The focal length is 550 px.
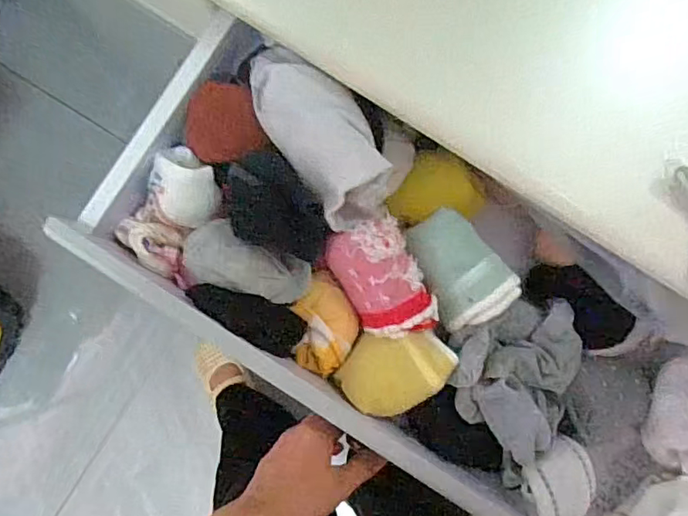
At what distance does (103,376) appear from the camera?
42.79 inches

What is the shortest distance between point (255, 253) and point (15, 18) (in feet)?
3.30

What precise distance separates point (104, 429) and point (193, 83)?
2.823ft

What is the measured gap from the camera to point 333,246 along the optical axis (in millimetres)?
432

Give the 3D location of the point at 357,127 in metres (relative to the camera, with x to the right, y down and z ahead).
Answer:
(0.010, -0.097, 0.409)

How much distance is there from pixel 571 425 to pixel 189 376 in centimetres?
80.3

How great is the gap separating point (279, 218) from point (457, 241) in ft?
0.47

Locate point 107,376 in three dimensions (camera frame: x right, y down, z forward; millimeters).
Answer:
(-468, 235, 1086)

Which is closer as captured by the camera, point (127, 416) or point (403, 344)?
point (403, 344)

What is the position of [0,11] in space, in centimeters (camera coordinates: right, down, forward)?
(-67.2, -48.2, 107.2)

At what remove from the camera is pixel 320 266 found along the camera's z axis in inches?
17.97

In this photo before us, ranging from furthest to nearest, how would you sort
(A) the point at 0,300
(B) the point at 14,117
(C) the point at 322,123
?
(B) the point at 14,117 > (A) the point at 0,300 > (C) the point at 322,123

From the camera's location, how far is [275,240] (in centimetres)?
43.9

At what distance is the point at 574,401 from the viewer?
443 mm

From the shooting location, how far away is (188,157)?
1.479ft

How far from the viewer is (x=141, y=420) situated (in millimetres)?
1068

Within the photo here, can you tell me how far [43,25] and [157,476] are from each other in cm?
93.6

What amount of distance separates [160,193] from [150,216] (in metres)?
0.04

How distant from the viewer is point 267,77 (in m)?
0.42

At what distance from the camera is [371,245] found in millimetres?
411

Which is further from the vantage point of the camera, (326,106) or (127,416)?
(127,416)

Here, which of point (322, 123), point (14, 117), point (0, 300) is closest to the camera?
point (322, 123)
